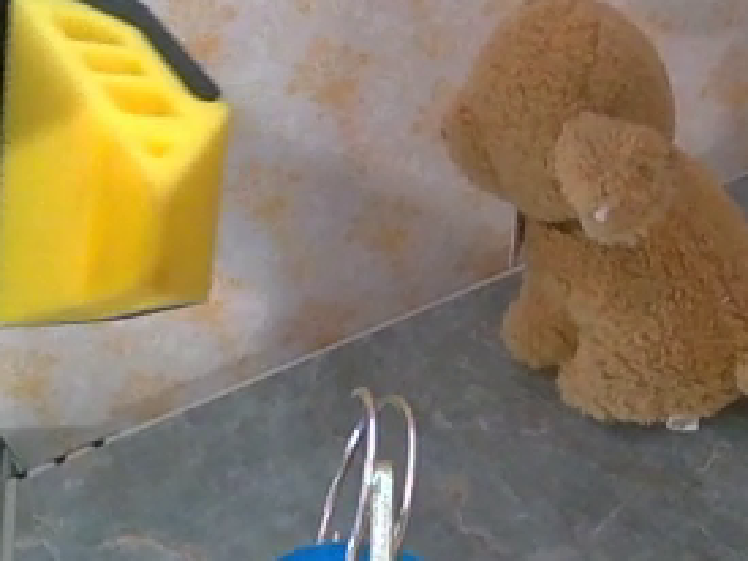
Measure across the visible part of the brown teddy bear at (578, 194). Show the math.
Actual size ≈ 22.7 cm
Endpoints: (487, 43), (712, 416)
Apparent size = √((712 - 487)² + (416 - 43)²) = 436 px
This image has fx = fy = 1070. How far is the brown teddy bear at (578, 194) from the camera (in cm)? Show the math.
Distance from the camera = focal length · actual size / apparent size = 1070 · 22.7 / 436 = 55.7 cm
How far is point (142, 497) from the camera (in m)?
0.674
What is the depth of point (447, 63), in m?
0.728
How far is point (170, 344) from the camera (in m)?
0.791
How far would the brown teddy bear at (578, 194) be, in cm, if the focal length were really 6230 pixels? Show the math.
Distance from the camera = focal length · actual size / apparent size = 6230 · 22.7 / 436 = 324.4 cm
